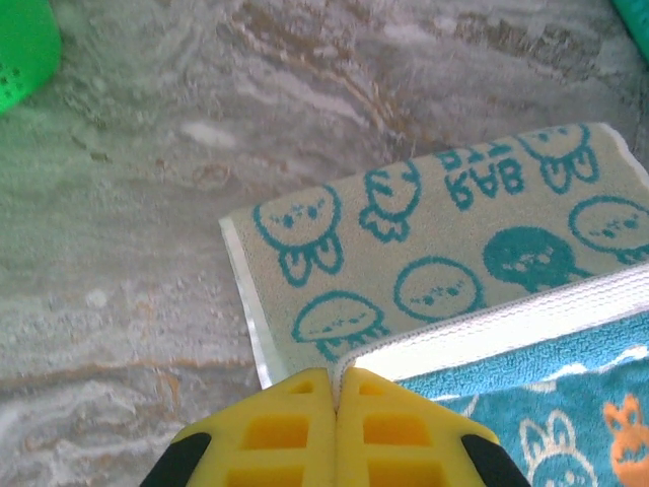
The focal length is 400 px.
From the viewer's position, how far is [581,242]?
24.0 centimetres

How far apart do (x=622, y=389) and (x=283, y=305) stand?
0.231m

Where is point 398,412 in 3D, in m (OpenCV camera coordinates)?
(0.012, 0.030, 0.071)

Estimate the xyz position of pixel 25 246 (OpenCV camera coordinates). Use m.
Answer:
(-0.167, 0.001, 0.216)

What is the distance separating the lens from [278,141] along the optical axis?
0.250 m

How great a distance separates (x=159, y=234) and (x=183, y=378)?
0.083 metres

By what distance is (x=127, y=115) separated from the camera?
237 mm

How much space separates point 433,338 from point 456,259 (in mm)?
151

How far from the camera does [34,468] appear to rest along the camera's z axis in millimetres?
201

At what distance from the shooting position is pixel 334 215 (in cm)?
23.6

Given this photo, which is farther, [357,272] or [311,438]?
[357,272]

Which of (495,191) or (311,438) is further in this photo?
(495,191)

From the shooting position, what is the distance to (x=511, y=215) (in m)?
0.249

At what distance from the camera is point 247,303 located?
0.229 metres

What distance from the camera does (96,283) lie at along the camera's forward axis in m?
0.220

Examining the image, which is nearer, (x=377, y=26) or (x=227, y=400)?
(x=227, y=400)

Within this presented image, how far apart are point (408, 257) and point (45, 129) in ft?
0.735
